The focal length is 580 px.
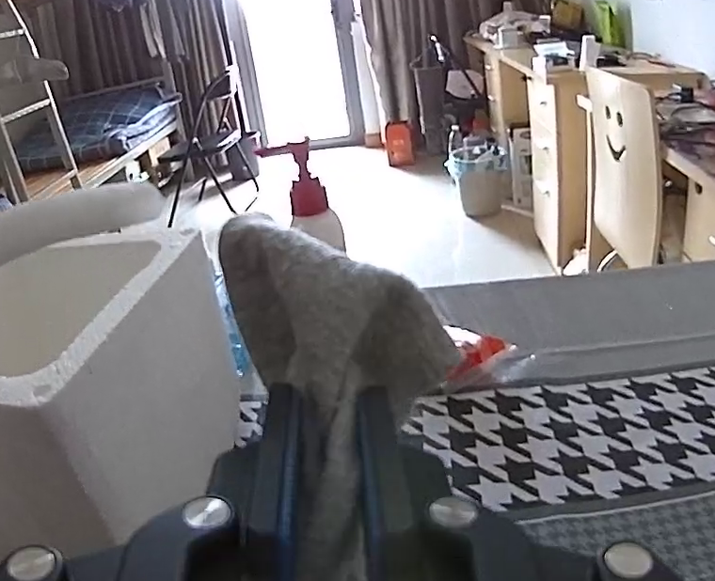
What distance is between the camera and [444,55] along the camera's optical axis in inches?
120.29

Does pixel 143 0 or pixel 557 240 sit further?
pixel 143 0

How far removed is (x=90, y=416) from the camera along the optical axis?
0.744ft

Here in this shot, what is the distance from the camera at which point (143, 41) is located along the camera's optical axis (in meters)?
3.467

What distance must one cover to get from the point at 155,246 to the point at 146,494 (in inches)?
5.93

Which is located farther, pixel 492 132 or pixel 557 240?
pixel 492 132

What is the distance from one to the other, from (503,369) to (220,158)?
3.222 meters

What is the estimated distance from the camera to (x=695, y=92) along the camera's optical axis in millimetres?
1204

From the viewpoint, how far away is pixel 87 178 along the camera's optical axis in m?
2.527

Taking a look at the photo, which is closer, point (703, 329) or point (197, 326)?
point (197, 326)

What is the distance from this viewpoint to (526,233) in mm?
2412

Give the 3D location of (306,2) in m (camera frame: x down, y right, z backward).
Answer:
(-1.937, -0.330, -3.534)

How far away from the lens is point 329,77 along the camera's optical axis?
12.363 ft

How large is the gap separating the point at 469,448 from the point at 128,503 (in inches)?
8.81

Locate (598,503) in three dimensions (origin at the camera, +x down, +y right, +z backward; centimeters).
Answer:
(13.1, 14.8, -31.4)

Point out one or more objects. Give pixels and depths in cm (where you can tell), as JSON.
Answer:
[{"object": "grey sock", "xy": [325, 327], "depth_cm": 12.7}, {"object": "white foam box", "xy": [63, 366], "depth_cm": 22.5}, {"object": "houndstooth cloth", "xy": [654, 442], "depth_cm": 34.7}, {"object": "orange-and-clear wrapper", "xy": [481, 353]}]

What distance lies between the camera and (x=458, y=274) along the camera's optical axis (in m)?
2.198

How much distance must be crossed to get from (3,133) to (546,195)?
1.887 meters
